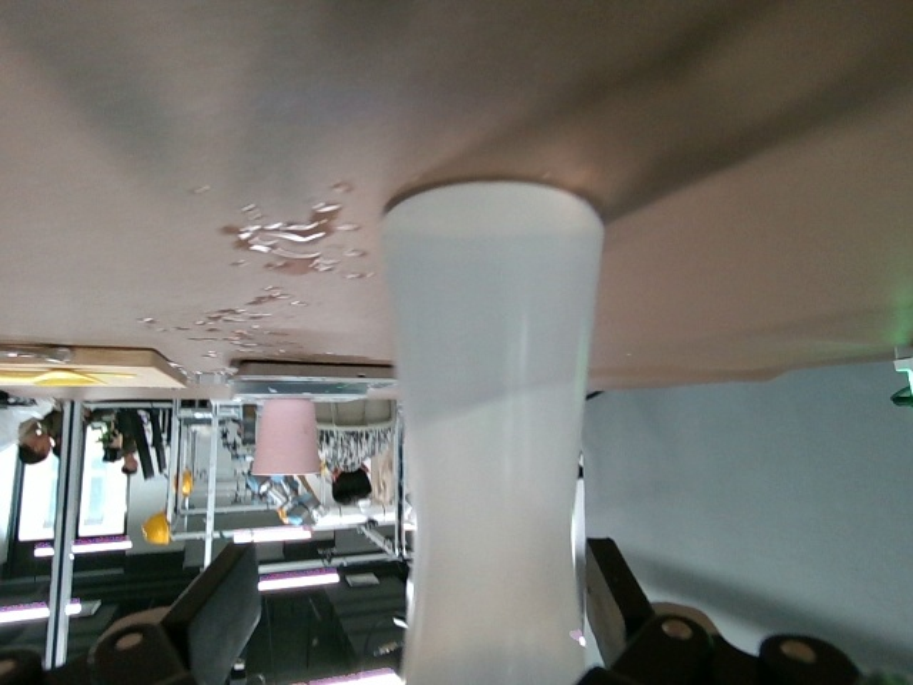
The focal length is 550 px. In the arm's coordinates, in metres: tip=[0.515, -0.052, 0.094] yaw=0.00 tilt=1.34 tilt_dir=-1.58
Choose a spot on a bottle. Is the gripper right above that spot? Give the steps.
Bottle: pixel (492, 427)
Where the gripper would land: (423, 545)
Error right in the image: about 0.020 m
Error up in the image: about 0.019 m
Image right, in the arm's axes = (cos(yaw), sin(yaw)) = (cos(0.00), sin(0.00)) = (1.000, 0.000)
Image up, in the arm's axes = (-sin(yaw), cos(yaw)) = (0.000, 1.000)
Move = error right * image right + error up * image up = 0.020 * (1.000, 0.000) + 0.019 * (0.000, 1.000) = (0.020, 0.019) m
Goal = tip + move = (0.515, -0.052) + (0.020, 0.019) = (0.535, -0.033) m
Length of the move = sqrt(0.020^2 + 0.019^2) = 0.028 m
Lined up (within 0.02 m)? 0.028 >= 0.02, so no
